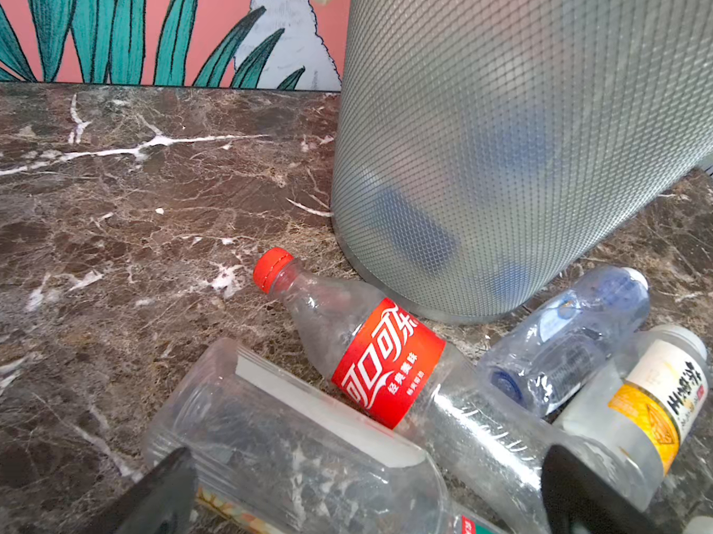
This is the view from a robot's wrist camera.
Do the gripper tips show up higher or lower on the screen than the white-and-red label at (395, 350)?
Lower
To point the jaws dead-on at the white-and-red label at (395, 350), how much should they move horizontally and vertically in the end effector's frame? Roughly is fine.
2 cm right; 4 cm down
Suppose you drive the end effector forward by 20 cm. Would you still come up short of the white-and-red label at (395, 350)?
No
